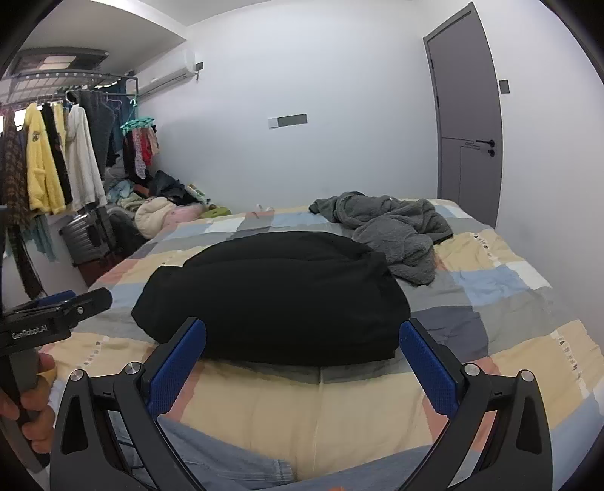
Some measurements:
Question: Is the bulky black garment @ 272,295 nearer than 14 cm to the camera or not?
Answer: No.

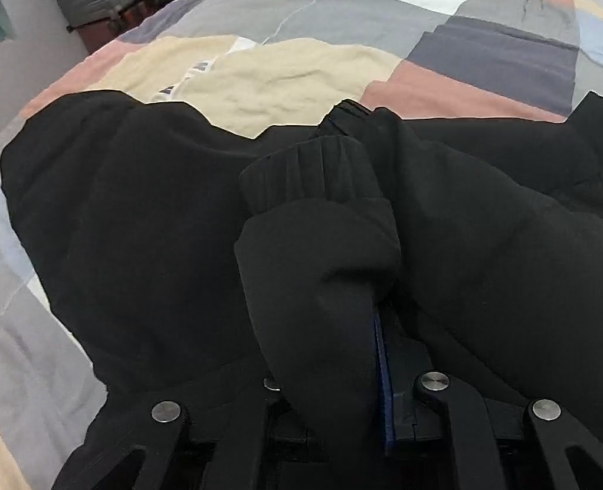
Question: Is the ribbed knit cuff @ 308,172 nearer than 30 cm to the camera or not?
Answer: Yes.

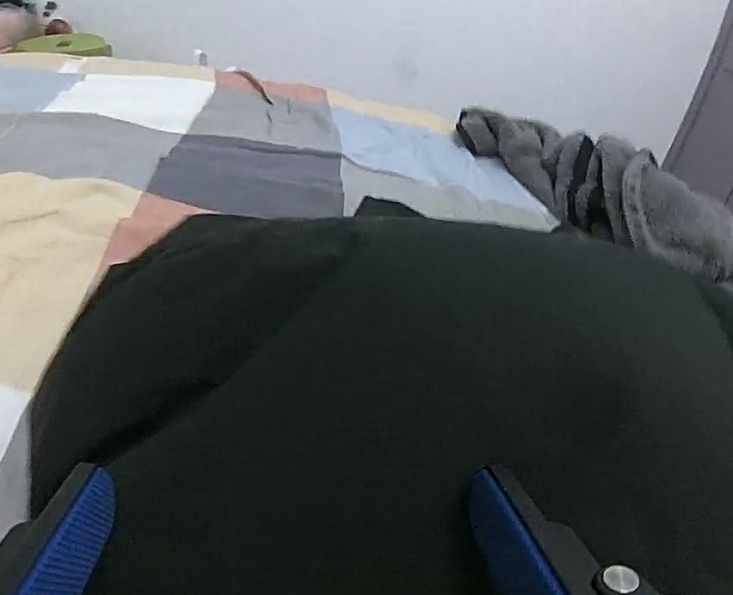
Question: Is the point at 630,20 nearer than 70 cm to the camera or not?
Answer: No.

